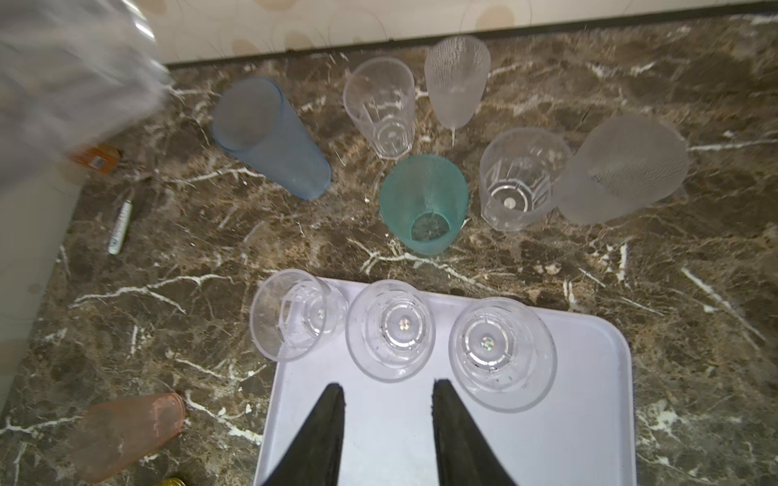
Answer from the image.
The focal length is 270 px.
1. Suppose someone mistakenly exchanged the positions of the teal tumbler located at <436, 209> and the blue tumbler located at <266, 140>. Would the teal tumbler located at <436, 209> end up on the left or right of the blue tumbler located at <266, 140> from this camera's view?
left
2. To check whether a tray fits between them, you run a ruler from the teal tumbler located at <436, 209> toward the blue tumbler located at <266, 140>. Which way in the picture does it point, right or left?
left
